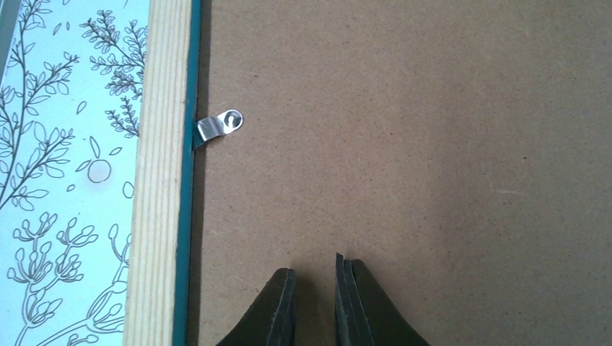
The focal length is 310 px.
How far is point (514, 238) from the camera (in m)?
0.101
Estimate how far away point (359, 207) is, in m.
0.104
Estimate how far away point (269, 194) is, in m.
0.105
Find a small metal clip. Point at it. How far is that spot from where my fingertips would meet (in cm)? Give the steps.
Where the fingertips would meet: pixel (313, 285), depth ≈ 9.5 cm
Small metal clip: pixel (215, 126), depth ≈ 10.8 cm
Ahead = object depth − fingertip depth = 10.8 − 9.5 = 1.3 cm
Right of the fingertips ≈ -3.4 cm
Down from the fingertips ≈ -5.1 cm
Distance = √(ahead² + right² + down²) = √(1.3² + (-3.4)² + (-5.1)²) = 6.3 cm
